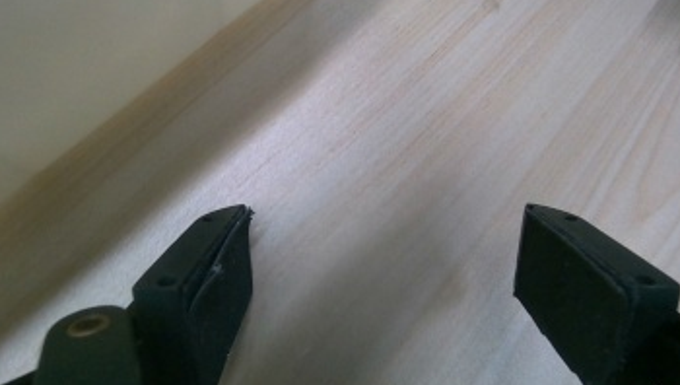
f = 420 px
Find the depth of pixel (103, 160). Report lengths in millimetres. Approximately 105 millimetres.
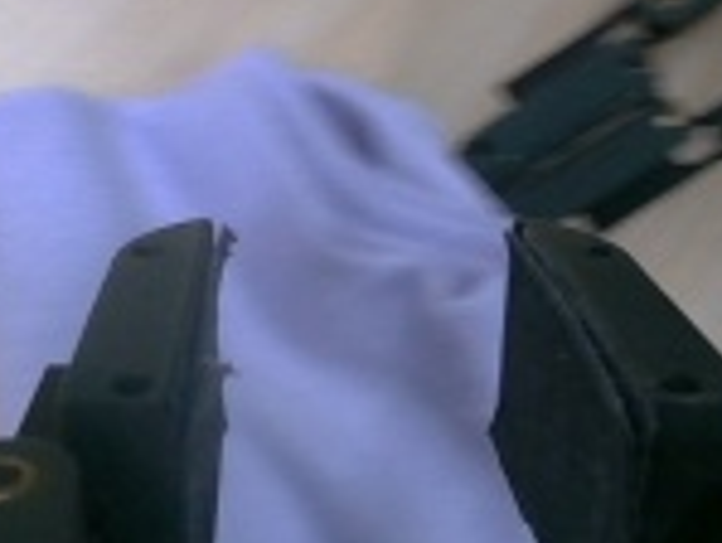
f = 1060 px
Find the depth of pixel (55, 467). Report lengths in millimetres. Approximately 70 millimetres.
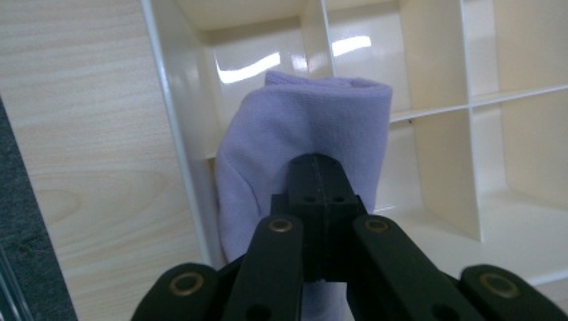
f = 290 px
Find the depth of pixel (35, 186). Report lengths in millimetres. Approximately 156 millimetres.
